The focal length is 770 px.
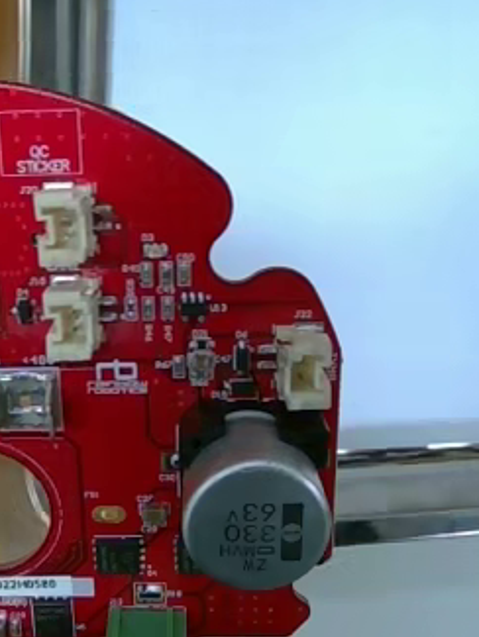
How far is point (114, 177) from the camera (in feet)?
0.32

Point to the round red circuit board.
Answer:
(10, 394)

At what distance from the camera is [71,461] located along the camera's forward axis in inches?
4.29

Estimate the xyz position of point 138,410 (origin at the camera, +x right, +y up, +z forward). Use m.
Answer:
(-0.014, -0.013, 0.108)

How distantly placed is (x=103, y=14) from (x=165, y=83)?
0.092 ft

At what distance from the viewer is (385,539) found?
280mm

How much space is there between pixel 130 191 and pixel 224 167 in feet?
0.53

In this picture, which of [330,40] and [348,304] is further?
[348,304]

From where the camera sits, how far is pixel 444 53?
0.27 m

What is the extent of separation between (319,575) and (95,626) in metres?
0.21

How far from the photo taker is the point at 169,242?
10.1cm

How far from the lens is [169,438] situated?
11.0cm

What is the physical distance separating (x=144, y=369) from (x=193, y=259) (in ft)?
0.06

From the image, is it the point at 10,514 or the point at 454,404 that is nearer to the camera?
the point at 10,514

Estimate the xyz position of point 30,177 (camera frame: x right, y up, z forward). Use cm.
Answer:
(-2.7, 1.8, 9.6)

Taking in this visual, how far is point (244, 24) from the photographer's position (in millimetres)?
248

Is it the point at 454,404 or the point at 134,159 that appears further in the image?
the point at 454,404

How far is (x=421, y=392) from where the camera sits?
0.999 ft
